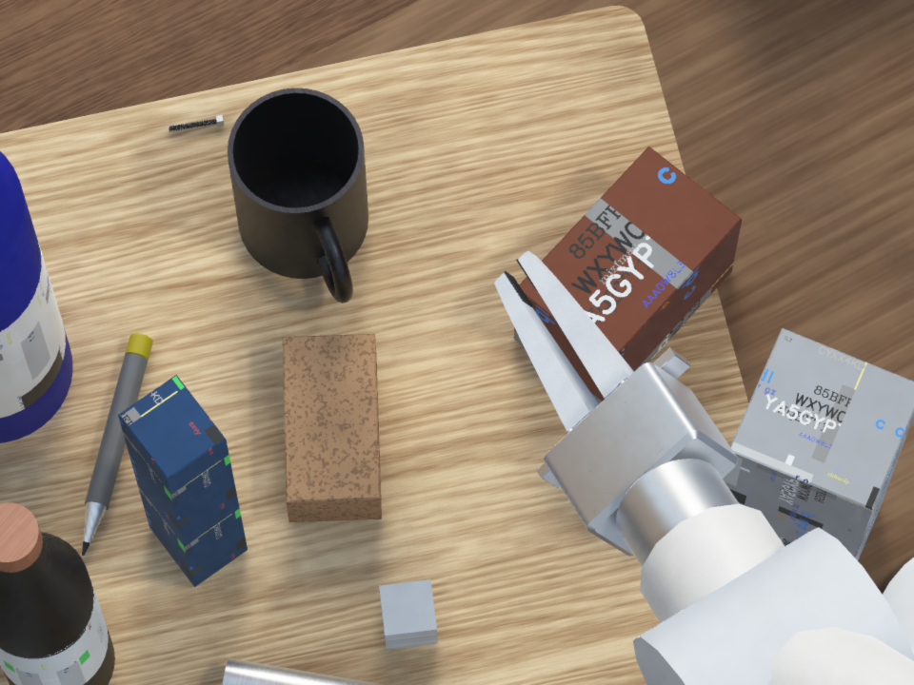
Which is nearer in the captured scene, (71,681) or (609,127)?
(71,681)

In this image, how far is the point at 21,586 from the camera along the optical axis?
1.695 meters

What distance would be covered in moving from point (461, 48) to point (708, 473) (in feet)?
1.643

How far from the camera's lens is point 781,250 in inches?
77.28

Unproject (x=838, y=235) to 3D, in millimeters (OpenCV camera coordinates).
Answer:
(217, -61, 1966)

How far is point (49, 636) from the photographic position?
68.40 inches

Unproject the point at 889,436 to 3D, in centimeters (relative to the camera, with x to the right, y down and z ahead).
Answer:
(21.4, 4.6, 171.3)

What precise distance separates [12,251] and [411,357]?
300 millimetres

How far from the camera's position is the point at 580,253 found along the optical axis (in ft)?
6.160

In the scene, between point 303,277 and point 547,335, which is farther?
point 303,277

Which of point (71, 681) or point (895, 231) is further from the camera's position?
point (895, 231)

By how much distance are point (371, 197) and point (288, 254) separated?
0.249 ft

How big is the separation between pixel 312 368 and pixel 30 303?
0.598 ft

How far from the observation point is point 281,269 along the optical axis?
1.949 m

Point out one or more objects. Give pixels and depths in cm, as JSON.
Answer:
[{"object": "box", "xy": [820, 441], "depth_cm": 171.2}, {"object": "block", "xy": [408, 615], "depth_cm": 185.8}]

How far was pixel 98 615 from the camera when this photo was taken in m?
1.793

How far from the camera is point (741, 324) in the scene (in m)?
1.947

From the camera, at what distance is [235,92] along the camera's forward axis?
1.998 metres
